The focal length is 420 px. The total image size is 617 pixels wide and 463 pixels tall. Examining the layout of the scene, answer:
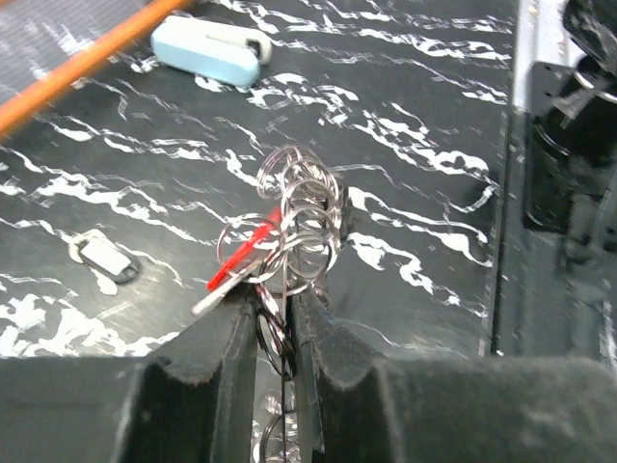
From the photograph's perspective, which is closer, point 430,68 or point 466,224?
point 466,224

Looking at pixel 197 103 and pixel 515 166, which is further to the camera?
pixel 197 103

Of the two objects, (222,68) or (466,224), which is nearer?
(466,224)

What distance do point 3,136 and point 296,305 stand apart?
325 mm

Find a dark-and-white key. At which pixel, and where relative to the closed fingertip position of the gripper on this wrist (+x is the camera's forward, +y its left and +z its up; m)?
(106, 259), offset (0.120, 0.122, 0.000)

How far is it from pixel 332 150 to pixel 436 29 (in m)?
0.219

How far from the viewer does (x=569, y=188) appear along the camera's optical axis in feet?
1.051

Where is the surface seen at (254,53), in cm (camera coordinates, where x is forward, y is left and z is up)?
(37.9, 4.9, 16.3)

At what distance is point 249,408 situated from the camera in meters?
0.105

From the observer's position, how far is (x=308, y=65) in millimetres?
404

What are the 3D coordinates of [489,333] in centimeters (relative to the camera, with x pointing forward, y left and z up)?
(26.1, -11.0, -6.2)

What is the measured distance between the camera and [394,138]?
35.3 cm

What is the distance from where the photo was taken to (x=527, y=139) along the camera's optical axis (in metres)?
0.356

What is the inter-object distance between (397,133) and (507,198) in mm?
100

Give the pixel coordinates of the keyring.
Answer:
(300, 217)

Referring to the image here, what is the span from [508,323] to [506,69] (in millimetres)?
268

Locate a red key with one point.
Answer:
(234, 261)

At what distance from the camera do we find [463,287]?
0.911 feet

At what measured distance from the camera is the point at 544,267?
0.292 meters

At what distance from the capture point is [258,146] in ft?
1.115
